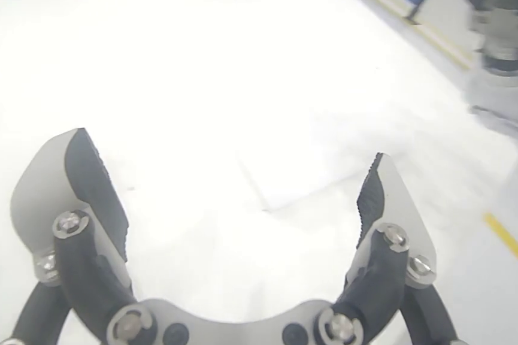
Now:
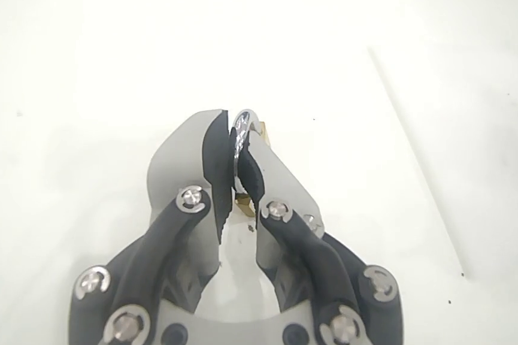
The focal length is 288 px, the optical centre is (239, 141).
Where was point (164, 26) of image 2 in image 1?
[47, 98]
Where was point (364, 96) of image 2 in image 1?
[194, 117]
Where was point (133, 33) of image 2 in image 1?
[25, 106]
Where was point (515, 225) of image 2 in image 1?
[307, 176]
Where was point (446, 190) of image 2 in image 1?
[253, 164]
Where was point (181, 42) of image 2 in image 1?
[60, 106]
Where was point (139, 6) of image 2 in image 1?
[28, 88]
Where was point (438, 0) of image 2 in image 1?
[252, 46]
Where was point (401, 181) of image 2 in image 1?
[221, 164]
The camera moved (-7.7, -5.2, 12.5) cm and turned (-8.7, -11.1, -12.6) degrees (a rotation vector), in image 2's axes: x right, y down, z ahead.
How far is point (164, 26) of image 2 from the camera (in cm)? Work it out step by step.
Match in image 1: (47, 98)
Lens distortion: too large to triangulate
Depth by eye ≈ 21.4 cm
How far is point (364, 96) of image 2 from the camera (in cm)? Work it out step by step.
Match in image 1: (194, 117)
Lens distortion: small
With the camera's turn undone = (194, 117) rotated by (8.7, 11.1, 12.6) degrees = (261, 69)
Disparity in x = 261 - 364 = -103 px
Pixels from centre = 261 - 239 = 22 px
Depth = (focal length × move right - pixels from centre × move ahead) / disparity = (288 × (-7.7) - 22 × 12.5) / (-103) = (-2217.6 - 275) / (-103) = -2492.6 / (-103) = 24.2 cm
